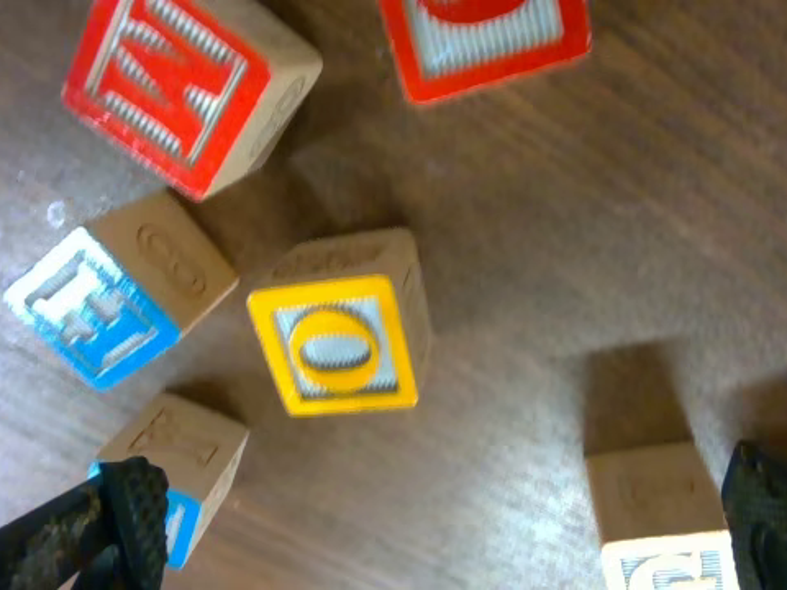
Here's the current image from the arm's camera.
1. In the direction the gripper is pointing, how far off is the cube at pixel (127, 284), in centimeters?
2.7 cm more.
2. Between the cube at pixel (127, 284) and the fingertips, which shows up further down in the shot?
In the shot, the fingertips appear further down.
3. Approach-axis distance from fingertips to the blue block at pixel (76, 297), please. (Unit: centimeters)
Looks like 2.9 cm.
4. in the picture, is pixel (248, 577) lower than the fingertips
Yes.
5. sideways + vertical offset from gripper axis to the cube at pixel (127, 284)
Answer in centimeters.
In gripper coordinates, pointing the fingers straight at the cube at pixel (127, 284) calls for a shift of 6.1 cm to the left and 2.7 cm up.
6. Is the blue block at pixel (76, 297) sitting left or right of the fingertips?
That's left.
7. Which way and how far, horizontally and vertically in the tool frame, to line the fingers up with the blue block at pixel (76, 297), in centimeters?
It's 7.3 cm to the left and 2.3 cm up in the gripper's frame.
